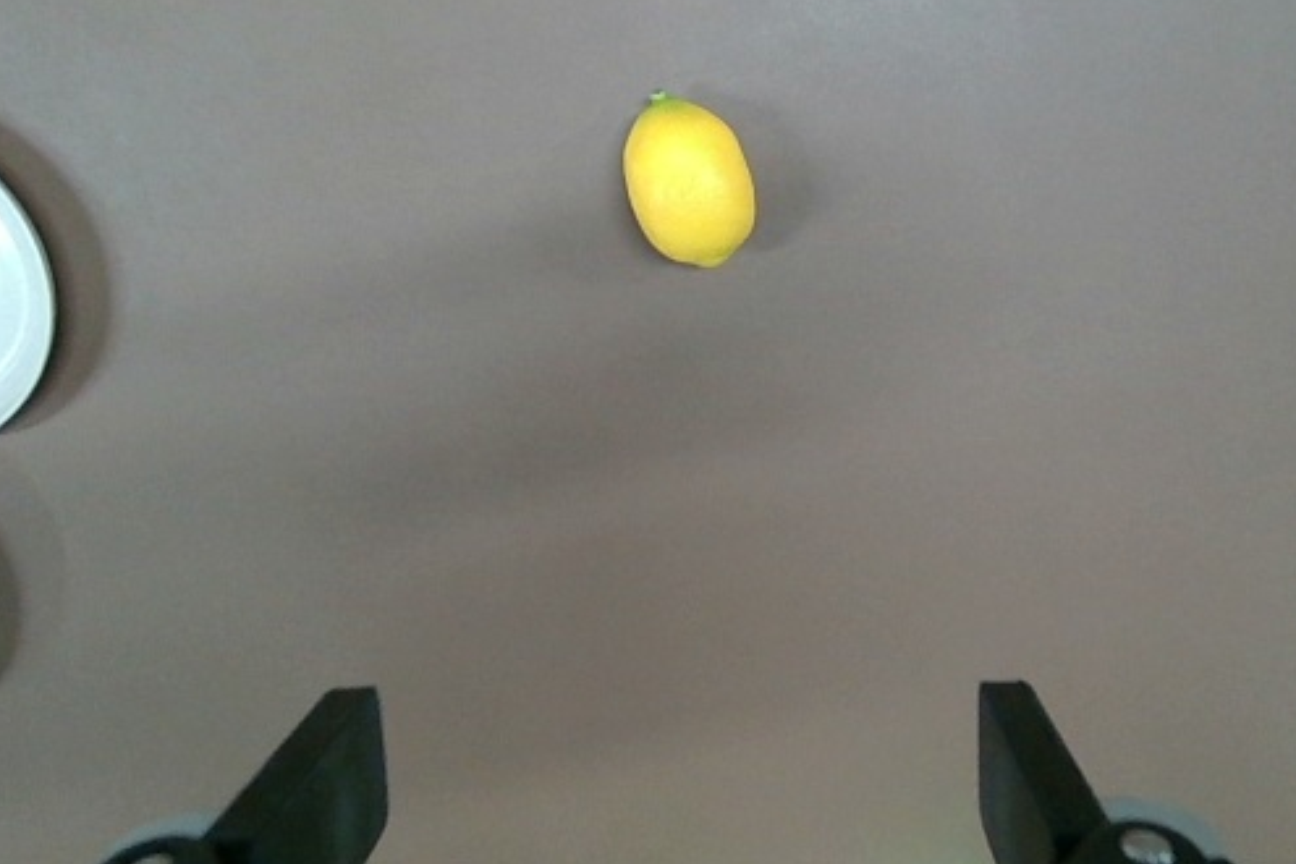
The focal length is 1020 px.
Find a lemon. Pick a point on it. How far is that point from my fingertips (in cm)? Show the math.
Where the fingertips would meet: at (683, 697), depth ≈ 16.4 cm
Lemon: at (682, 155), depth ≈ 49.1 cm
Ahead = object depth - fingertip depth = 49.1 - 16.4 = 32.7 cm
Right of the fingertips ≈ -2.2 cm
Down from the fingertips ≈ -14.3 cm
Distance = √(ahead² + right² + down²) = √(32.7² + (-2.2)² + (-14.3)²) = 35.8 cm
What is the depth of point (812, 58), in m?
0.537
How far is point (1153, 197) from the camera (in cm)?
55.1
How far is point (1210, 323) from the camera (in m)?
0.569
